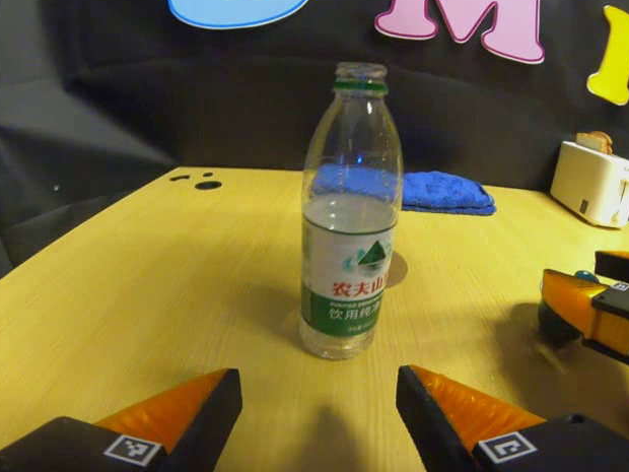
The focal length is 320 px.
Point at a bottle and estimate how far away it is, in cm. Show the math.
Location: (351, 196)
Opposite edges: (301, 210), (398, 211)
Span in the image = sqrt((398 - 301)**2 + (211 - 210)**2) = 97 px
True span ~ 5.7 cm
Distance = focal length * true span / span in the image = 320 * 5.7 / 97 = 18.8 cm
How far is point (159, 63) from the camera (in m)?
0.496
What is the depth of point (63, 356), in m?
0.186
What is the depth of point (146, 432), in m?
0.076
